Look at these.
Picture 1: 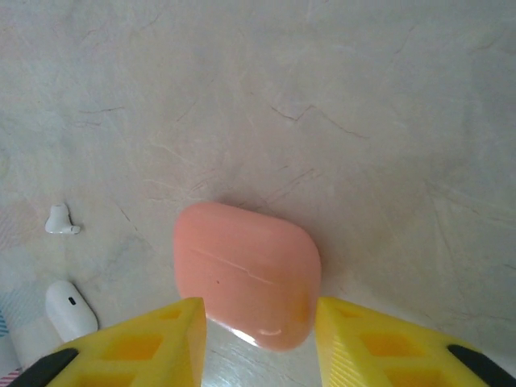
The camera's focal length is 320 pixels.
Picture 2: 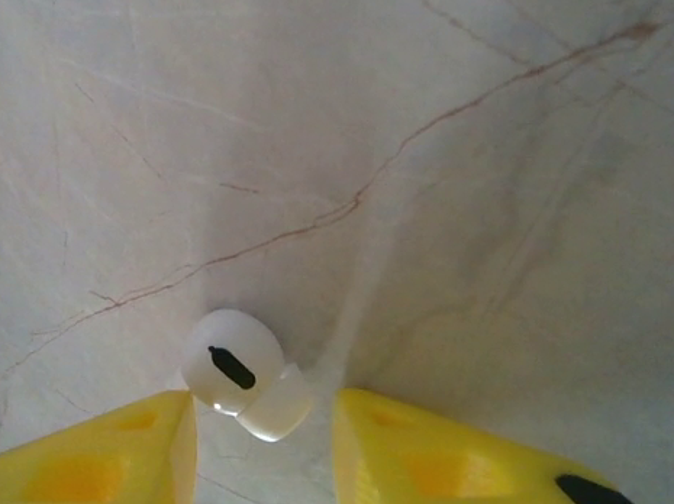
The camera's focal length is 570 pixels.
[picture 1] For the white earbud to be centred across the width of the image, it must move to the right.
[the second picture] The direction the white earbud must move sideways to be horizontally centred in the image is right.
